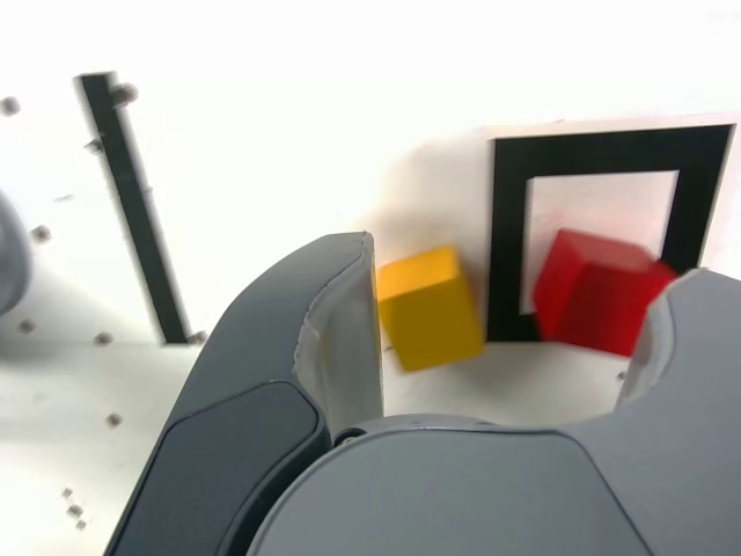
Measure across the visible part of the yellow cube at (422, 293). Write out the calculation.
True size ≈ 5.3 cm
Edges: (411, 256), (445, 364)
Size in the image = √((445 - 411)² + (364 - 256)²) = 113 px
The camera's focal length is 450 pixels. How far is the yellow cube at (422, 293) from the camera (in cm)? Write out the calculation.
Depth = focal length · true size / size in the image = 450 · 5.3 / 113 = 21.1 cm
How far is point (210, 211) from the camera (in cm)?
23.1
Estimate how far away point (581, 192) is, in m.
0.204
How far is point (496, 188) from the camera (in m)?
0.208
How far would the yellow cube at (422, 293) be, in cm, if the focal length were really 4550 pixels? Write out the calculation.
Depth = focal length · true size / size in the image = 4550 · 5.3 / 113 = 213.4 cm
